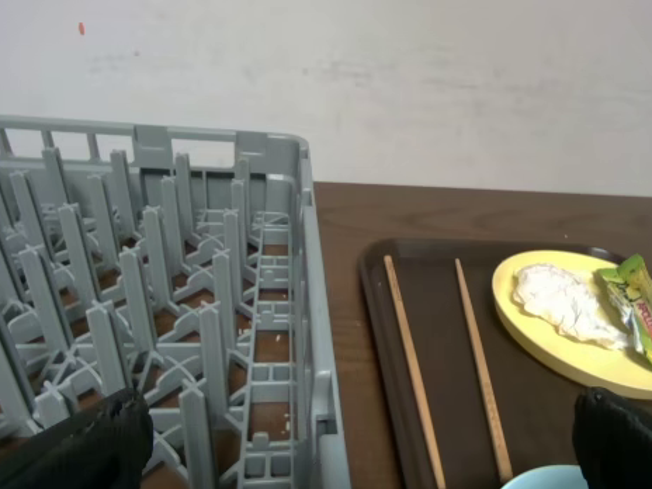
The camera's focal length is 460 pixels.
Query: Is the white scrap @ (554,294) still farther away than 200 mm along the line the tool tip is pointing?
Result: yes
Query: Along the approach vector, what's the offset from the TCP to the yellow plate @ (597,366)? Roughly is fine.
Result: 21 cm
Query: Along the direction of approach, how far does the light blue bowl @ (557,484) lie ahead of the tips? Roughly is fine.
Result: 8 cm
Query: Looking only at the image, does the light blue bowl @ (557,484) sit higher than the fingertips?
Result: no
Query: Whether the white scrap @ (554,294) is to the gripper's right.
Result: yes
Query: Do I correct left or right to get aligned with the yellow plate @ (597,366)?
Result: right
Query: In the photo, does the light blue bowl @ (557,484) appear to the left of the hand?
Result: no
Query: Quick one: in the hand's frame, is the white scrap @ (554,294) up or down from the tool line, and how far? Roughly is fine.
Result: 13 cm down
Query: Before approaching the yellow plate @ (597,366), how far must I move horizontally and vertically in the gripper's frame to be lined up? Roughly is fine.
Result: 19 cm to the right and 16 cm down
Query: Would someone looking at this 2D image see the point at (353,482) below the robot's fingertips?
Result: yes
